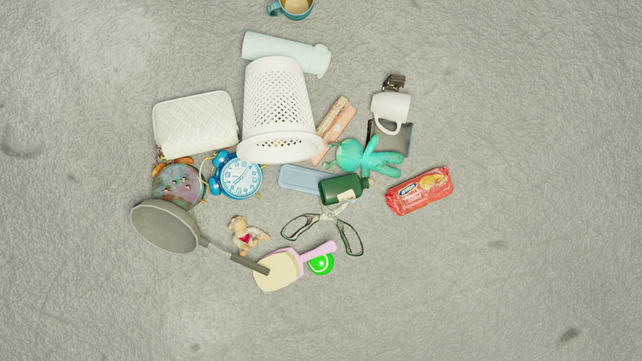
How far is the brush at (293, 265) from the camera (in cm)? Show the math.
Opposite edges: (255, 281), (335, 241)
Actual size across the view ~ 21.9 cm
Apparent size = sqrt((335 - 255)**2 + (281 - 241)**2) = 89 px
Focal length ~ 460 px
Distance = focal length * actual size / apparent size = 460 * 21.9 / 89 = 113.2 cm
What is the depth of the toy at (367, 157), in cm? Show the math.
Opposite edges: (324, 162), (402, 162)
Actual size across the view ~ 19.0 cm
Apparent size = 402 - 324 = 78 px
Distance = focal length * actual size / apparent size = 460 * 19.0 / 78 = 112.1 cm
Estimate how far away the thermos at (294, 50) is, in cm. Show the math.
Opposite edges: (242, 41), (329, 63)
Actual size across the view ~ 21.4 cm
Apparent size = sqrt((329 - 242)**2 + (63 - 41)**2) = 90 px
Distance = focal length * actual size / apparent size = 460 * 21.4 / 90 = 109.4 cm
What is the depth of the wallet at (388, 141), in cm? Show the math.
Opposite edges: (366, 133), (411, 140)
Actual size across the view ~ 11.3 cm
Apparent size = sqrt((411 - 366)**2 + (140 - 133)**2) = 46 px
Distance = focal length * actual size / apparent size = 460 * 11.3 / 46 = 113.0 cm
